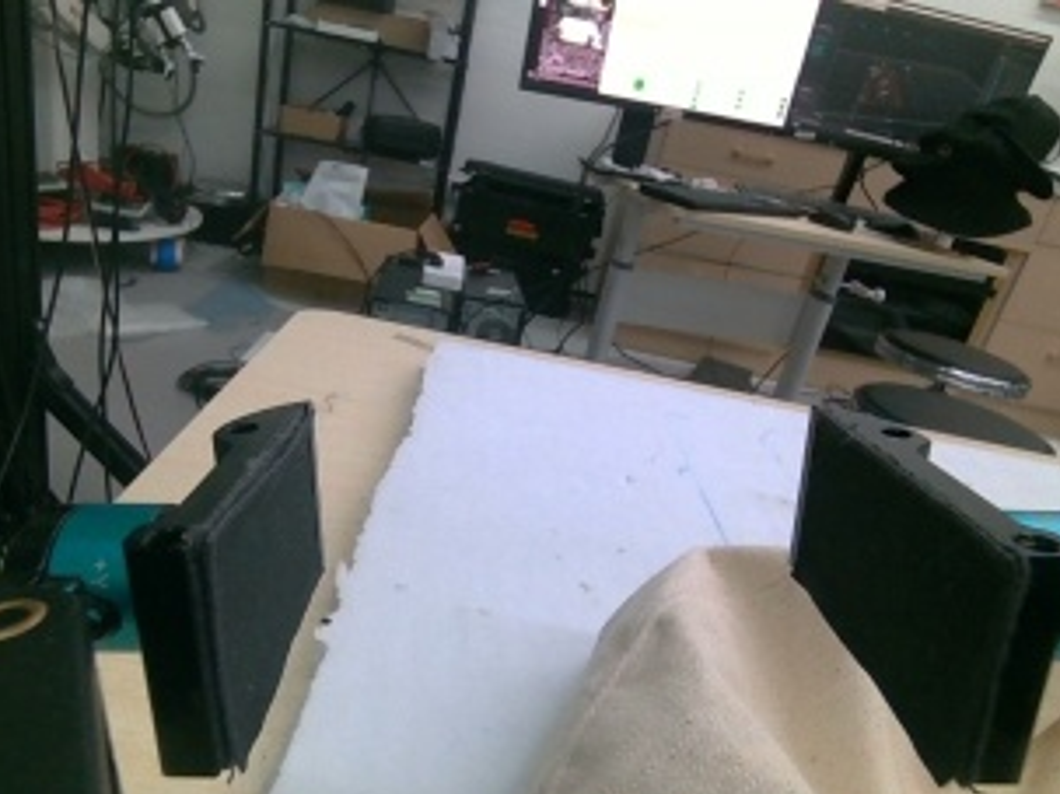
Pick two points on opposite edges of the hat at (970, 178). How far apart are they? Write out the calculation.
Physical span ≈ 24.7 cm
Edges: (962, 235), (982, 108)
Span in the image = √((982 - 962)² + (235 - 108)²) = 129 px
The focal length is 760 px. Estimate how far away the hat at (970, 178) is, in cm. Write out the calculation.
Depth = focal length · physical span / span in the image = 760 · 24.7 / 129 = 145.5 cm
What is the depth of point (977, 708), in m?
0.072
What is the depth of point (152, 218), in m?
2.439
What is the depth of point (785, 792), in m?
0.125
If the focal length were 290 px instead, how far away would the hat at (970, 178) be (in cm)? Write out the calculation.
Depth = focal length · physical span / span in the image = 290 · 24.7 / 129 = 55.5 cm
